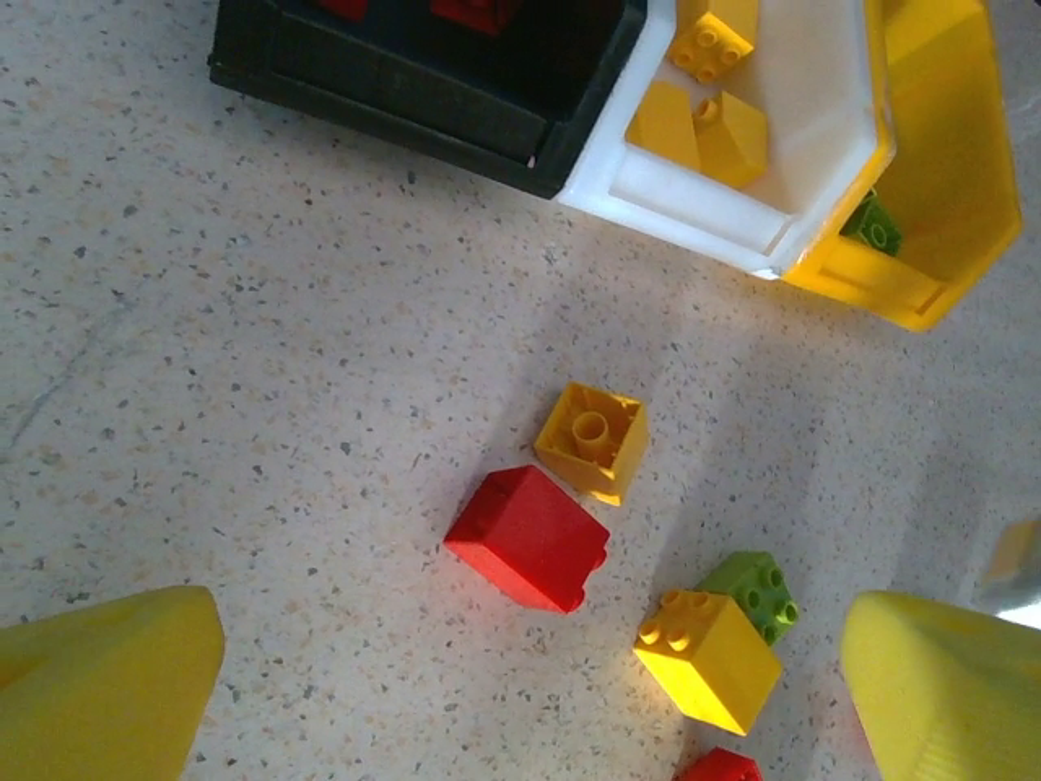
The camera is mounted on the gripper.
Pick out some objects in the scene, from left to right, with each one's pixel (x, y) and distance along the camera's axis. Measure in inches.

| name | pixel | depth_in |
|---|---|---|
| black plastic bin | [518, 108] | 8.4 |
| red toy block | [519, 529] | 7.8 |
| yellow toy block | [596, 441] | 9.1 |
| yellow toy block | [662, 122] | 10.4 |
| yellow toy block | [700, 648] | 8.9 |
| yellow toy block | [713, 36] | 11.8 |
| yellow toy block | [731, 132] | 11.2 |
| green toy block | [753, 580] | 10.3 |
| white plastic bin | [809, 69] | 11.2 |
| green toy block | [869, 223] | 13.8 |
| yellow plastic bin | [949, 186] | 13.5 |

